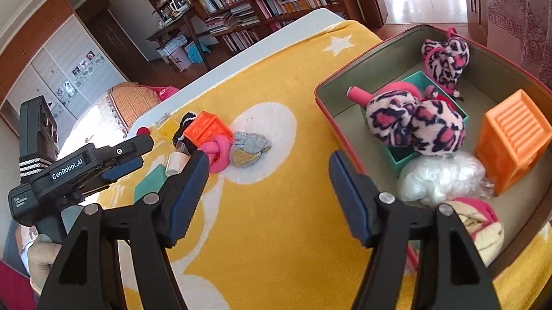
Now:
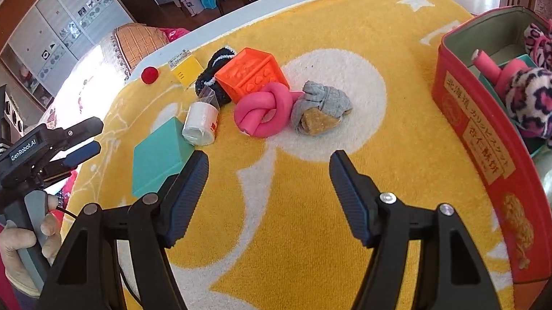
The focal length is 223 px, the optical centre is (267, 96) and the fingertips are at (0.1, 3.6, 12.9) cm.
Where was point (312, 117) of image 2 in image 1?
[238, 155]
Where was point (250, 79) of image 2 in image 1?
[203, 134]
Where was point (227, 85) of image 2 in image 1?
[190, 139]
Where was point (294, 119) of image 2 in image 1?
[230, 158]
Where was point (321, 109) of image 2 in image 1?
[243, 149]
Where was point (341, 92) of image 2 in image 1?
[259, 136]
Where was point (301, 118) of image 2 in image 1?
[233, 156]
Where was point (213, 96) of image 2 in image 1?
[184, 147]
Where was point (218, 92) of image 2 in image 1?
[187, 144]
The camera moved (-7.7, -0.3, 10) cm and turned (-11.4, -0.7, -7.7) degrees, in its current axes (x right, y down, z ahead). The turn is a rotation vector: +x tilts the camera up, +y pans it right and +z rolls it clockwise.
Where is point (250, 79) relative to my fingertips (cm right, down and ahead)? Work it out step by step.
Match in image 1: (203, 134)
Lens distortion: too large to triangulate
Estimated depth ≈ 22.2 cm
Right of the camera = (x - centre x) · depth / focal length = (250 - 267) · 22.2 / 223 = -1.7 cm
Down from the camera = (y - centre y) · depth / focal length = (79 - 96) · 22.2 / 223 = -1.7 cm
Offset = (right, down, depth) - fingertips = (-1.7, -1.7, 22.2) - (0.1, 3.6, 12.9) = (-1.8, -5.3, 9.3) cm
Between the fingers? no
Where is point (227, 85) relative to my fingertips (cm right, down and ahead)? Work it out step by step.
Match in image 1: (190, 139)
Lens distortion: too large to triangulate
Estimated depth ≈ 22.5 cm
Right of the camera = (x - centre x) · depth / focal length = (227 - 267) · 22.5 / 223 = -4.0 cm
Down from the camera = (y - centre y) · depth / focal length = (85 - 96) · 22.5 / 223 = -1.1 cm
Offset = (right, down, depth) - fingertips = (-4.0, -1.1, 22.5) - (0.1, 3.6, 12.9) = (-4.1, -4.7, 9.6) cm
Between the fingers? no
